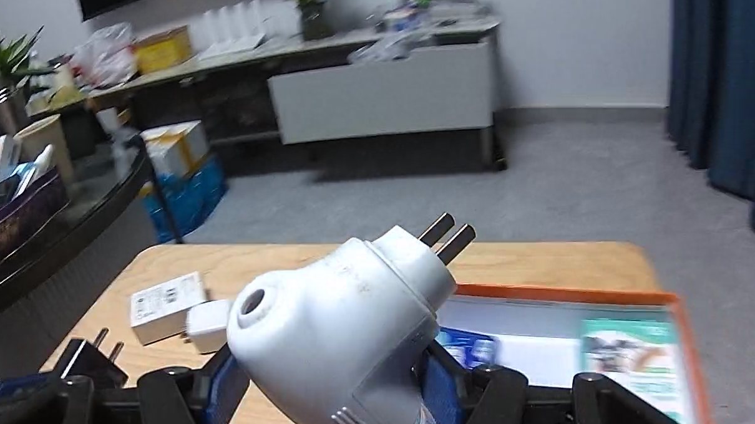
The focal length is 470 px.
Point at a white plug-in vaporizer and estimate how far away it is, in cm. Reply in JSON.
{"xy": [331, 338], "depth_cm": 10.2}
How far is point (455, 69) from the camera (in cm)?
113.8
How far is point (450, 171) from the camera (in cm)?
142.0
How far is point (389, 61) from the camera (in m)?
1.162
